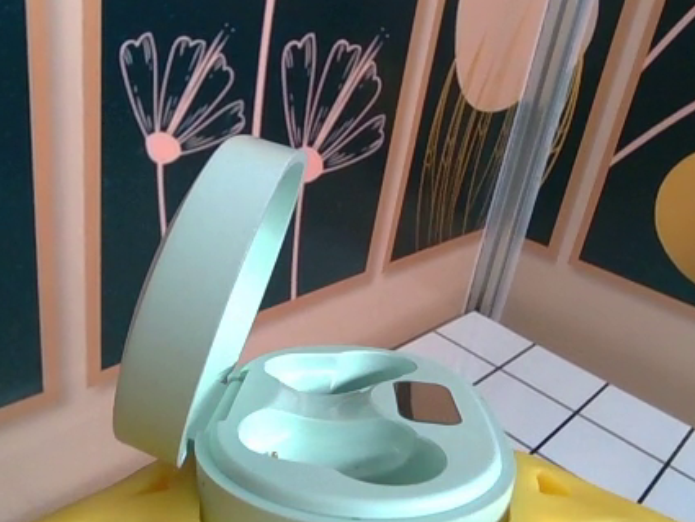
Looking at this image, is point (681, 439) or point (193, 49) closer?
point (193, 49)

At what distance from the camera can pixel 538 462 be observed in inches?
3.35

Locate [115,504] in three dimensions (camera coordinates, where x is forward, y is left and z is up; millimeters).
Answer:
(73, 26, -28)

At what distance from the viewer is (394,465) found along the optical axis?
81 mm

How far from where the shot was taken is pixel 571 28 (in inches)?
29.97

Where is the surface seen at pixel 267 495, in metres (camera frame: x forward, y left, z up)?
(0.068, 0.008, -0.025)

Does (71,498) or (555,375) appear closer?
(71,498)

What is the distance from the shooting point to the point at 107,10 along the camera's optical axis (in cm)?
36.8

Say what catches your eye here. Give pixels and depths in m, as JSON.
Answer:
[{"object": "open green charging case", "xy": [354, 509], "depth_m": 0.065}]

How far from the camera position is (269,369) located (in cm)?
10.1

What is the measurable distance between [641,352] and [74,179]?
27.54 inches

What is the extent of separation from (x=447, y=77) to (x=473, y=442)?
62.5cm

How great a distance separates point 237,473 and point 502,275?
2.827 ft

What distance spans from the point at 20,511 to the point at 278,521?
0.486 meters

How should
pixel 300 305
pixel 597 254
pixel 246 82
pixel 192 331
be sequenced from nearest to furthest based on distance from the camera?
pixel 192 331 → pixel 246 82 → pixel 300 305 → pixel 597 254

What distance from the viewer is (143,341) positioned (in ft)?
0.227

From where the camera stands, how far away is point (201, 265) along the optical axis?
0.071 metres

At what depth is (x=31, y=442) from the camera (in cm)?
44.8
